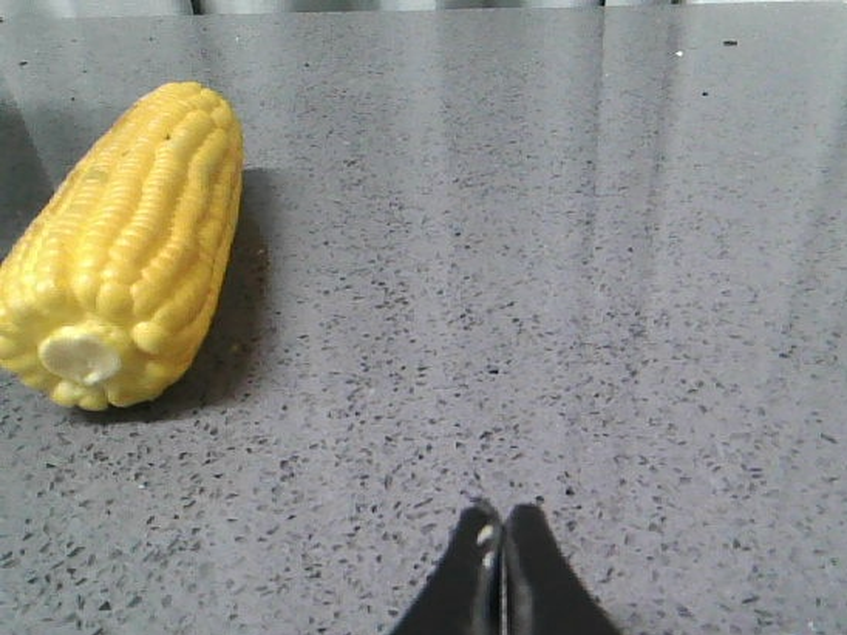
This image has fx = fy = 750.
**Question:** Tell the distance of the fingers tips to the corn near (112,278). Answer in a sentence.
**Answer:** From the fingertips, the distance to the corn near (112,278) comes to 12 cm.

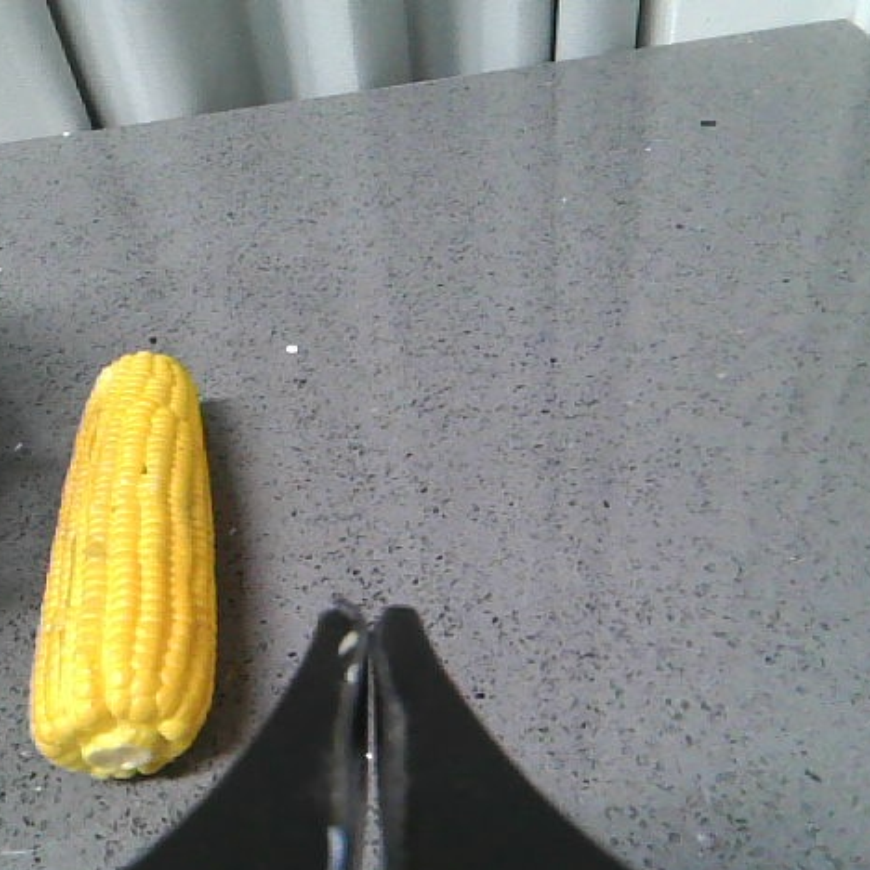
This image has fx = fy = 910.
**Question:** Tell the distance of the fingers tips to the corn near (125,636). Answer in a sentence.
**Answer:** From the fingertips, the distance to the corn near (125,636) comes to 15 cm.

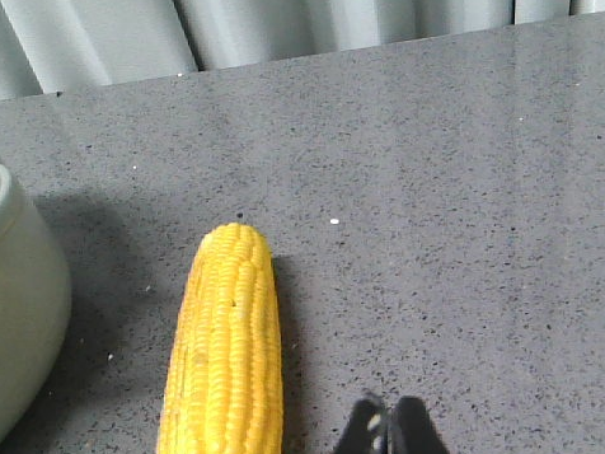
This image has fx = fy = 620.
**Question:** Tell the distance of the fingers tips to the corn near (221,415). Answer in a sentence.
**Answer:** From the fingertips, the distance to the corn near (221,415) comes to 15 cm.

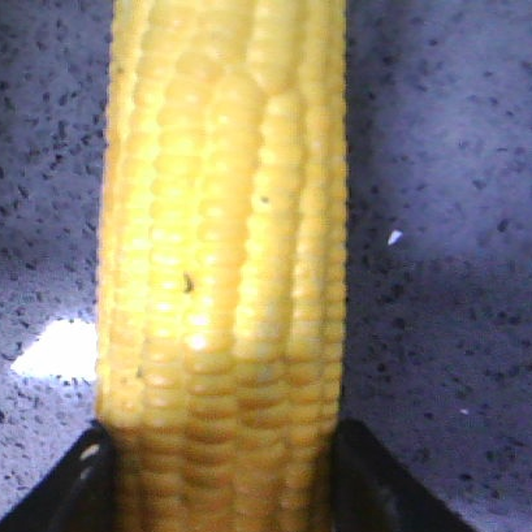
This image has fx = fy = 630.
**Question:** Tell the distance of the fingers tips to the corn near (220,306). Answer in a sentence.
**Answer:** From the fingertips, the distance to the corn near (220,306) comes to 4 cm.

